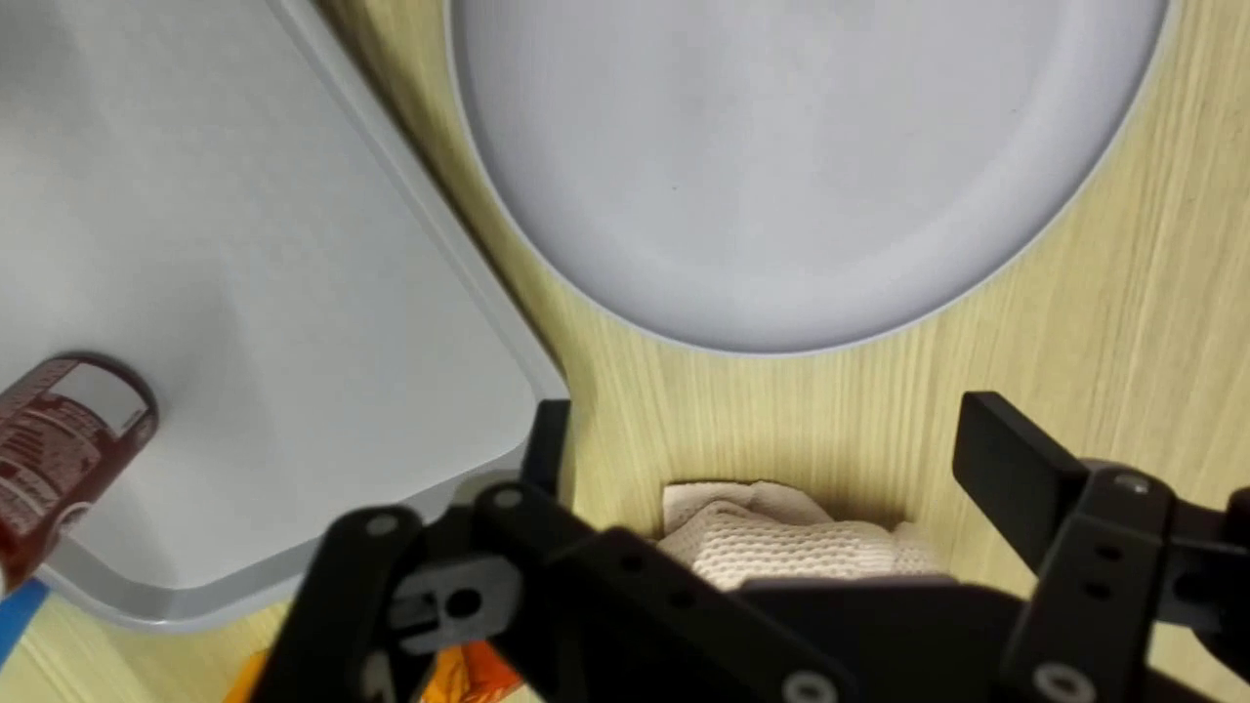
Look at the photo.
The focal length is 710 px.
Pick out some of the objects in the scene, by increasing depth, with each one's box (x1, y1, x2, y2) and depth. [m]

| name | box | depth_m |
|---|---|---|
| dark red can | [0, 353, 158, 595] | 0.293 |
| gray plastic tray | [0, 0, 566, 630] | 0.295 |
| gray round plate | [447, 0, 1169, 354] | 0.301 |
| beige cloth | [658, 481, 940, 590] | 0.352 |
| blue object | [0, 580, 49, 667] | 0.376 |

